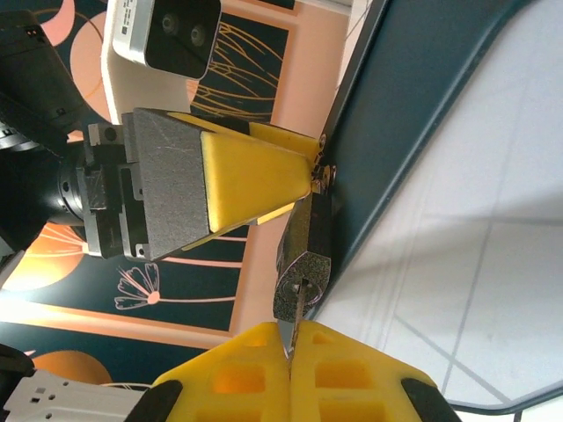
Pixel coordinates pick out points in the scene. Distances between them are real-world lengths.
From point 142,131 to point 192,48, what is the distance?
0.07 m

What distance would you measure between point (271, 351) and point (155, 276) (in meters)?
0.69

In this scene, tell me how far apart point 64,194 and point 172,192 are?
10.8 cm

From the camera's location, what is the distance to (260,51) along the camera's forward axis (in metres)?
0.72

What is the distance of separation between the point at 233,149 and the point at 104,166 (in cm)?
6.6

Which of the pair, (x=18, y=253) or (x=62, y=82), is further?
(x=18, y=253)

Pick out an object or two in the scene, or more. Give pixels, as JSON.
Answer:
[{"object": "slim key", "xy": [297, 313]}, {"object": "padlock", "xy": [303, 251]}]

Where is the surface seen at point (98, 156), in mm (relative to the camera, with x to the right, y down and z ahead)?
(-79, -26, 151)

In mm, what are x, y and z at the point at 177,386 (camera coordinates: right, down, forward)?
(-19, 31, 63)

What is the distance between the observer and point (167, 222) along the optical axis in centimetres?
13.2

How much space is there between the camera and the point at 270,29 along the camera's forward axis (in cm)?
72.7

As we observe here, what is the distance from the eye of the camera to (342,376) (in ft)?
0.24

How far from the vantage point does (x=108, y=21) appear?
0.523 ft

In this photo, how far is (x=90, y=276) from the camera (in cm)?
68.9

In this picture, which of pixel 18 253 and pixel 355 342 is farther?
pixel 18 253

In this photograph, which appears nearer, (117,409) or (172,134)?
(172,134)

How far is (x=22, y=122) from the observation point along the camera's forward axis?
0.585 feet

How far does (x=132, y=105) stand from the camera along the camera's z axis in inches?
6.88
